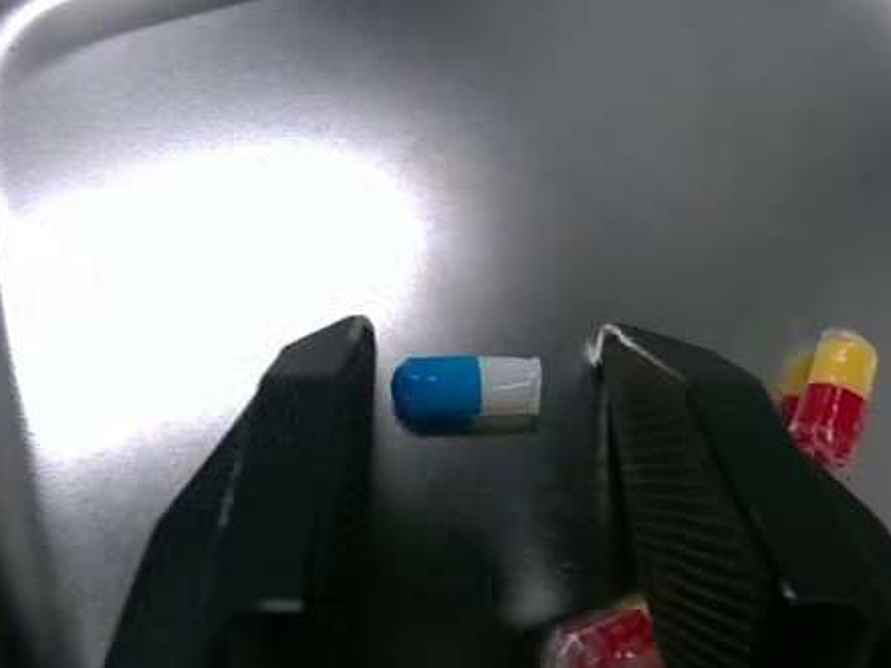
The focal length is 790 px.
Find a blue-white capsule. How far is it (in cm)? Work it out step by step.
Location: (468, 390)
Edge pixels: (394, 390), (539, 390)
Size in the image = 539 - 394 = 145 px
True size: about 1.9 cm
Depth = focal length * true size / size in the image = 790 * 1.9 / 145 = 10.4 cm
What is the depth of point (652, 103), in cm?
11.9
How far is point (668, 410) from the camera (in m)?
0.079
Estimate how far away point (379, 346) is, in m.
0.104
